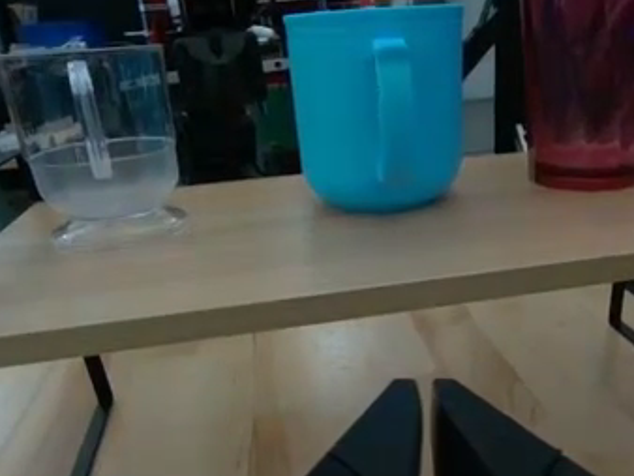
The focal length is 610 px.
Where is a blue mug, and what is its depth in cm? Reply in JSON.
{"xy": [377, 57], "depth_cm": 24.7}
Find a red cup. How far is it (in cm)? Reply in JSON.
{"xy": [597, 8], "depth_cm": 29.1}
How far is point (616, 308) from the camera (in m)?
0.529
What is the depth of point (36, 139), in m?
0.272
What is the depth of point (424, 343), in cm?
49.5
